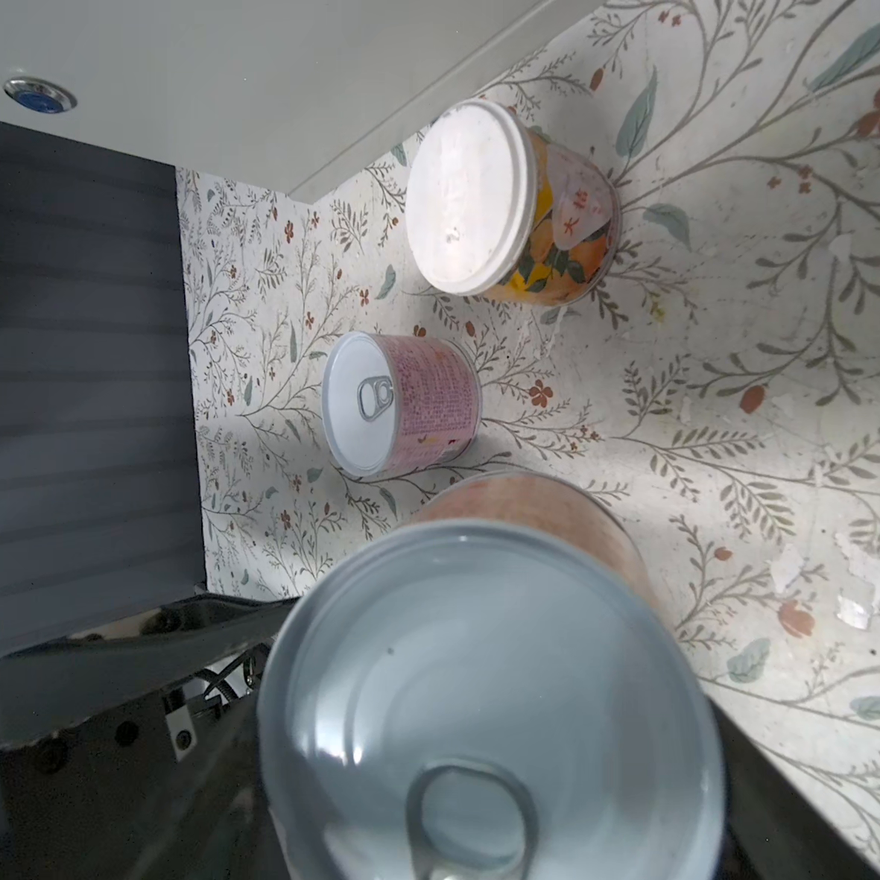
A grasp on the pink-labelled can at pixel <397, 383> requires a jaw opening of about 9.5 cm.
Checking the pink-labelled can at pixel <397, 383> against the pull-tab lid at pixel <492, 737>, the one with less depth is the pull-tab lid.
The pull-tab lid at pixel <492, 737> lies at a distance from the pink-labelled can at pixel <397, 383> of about 19.2 cm.
